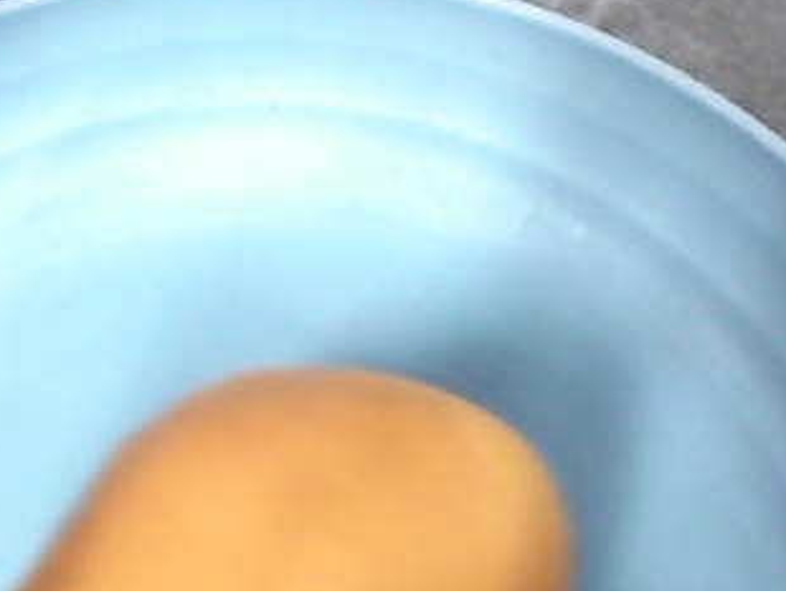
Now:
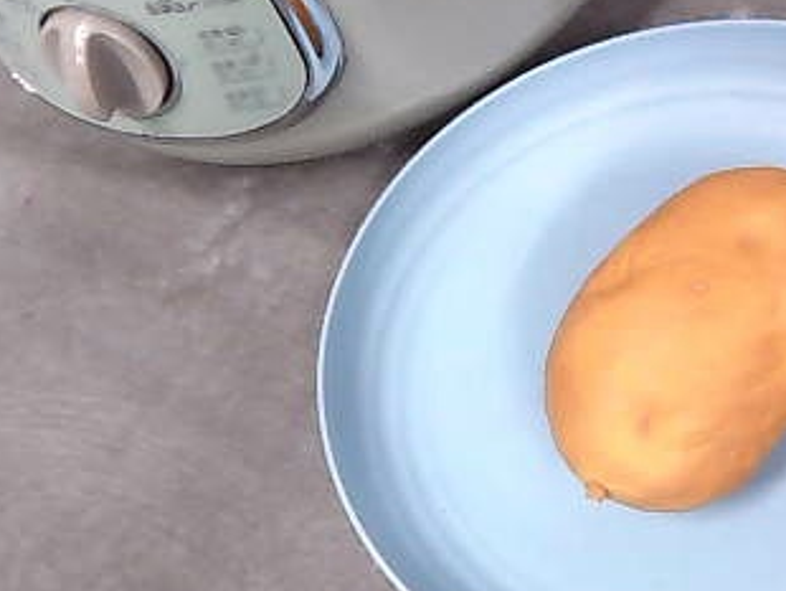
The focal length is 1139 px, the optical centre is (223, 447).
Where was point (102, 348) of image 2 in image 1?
out of view
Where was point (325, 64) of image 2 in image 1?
out of view
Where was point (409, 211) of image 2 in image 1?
out of view
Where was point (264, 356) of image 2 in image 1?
out of view
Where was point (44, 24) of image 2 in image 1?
out of view
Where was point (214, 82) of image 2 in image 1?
out of view
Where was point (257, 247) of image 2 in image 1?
out of view
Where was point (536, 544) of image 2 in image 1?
out of view
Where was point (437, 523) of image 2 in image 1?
out of view
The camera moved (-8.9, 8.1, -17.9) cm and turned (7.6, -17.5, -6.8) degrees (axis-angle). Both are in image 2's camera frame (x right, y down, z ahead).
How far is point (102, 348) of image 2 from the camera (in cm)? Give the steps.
Match in image 1: out of view, so can't triangulate
Estimated depth ≈ 39.7 cm
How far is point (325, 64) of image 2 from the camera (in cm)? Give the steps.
Match in image 1: out of view, so can't triangulate
Estimated depth ≈ 31.5 cm
